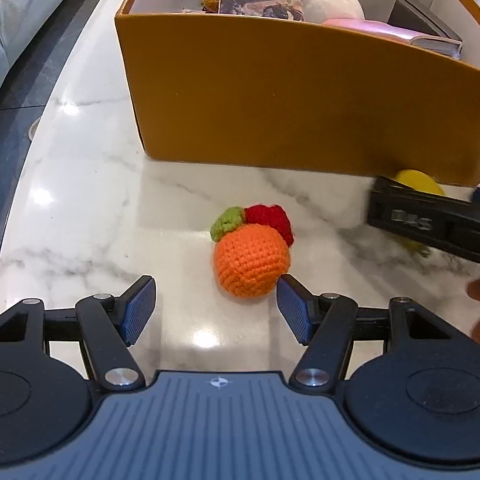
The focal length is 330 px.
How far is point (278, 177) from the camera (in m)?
0.22
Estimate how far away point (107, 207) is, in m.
0.20
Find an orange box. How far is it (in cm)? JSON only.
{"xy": [222, 89], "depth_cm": 15.7}
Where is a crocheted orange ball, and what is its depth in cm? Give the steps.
Pixel: (251, 256)
Opposite edges: (213, 260), (289, 260)
Apparent size = 289 - 213 = 76 px
Actual size ~ 4.0 cm
Distance from the camera = focal length * actual size / apparent size = 330 * 4.0 / 76 = 17.4 cm
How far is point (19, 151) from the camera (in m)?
0.67
